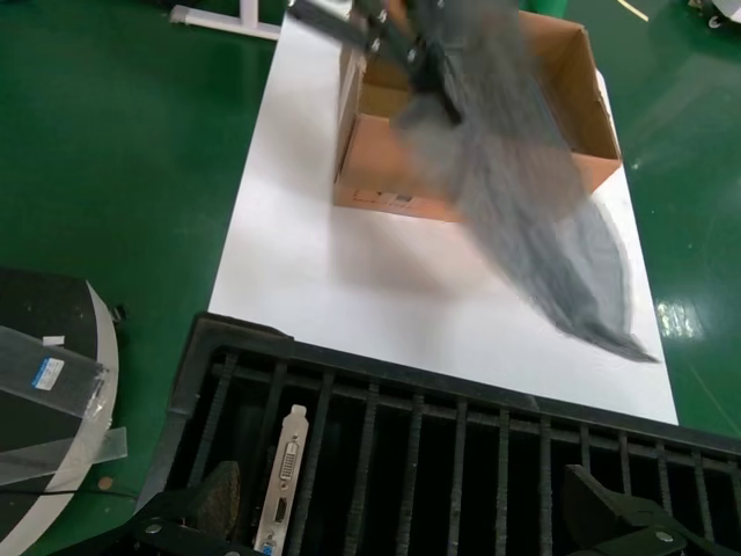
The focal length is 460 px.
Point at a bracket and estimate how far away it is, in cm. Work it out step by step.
Pixel: (284, 476)
Opposite edges: (270, 476), (297, 482)
Size in the image = sqrt((297 - 270)^2 + (482 - 476)^2) = 28 px
Physical size ≈ 2.1 cm
Distance from the camera = focal length * physical size / size in the image = 460 * 2.1 / 28 = 34.5 cm
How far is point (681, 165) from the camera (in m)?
1.99
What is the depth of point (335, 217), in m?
0.60
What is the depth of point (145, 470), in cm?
101.8
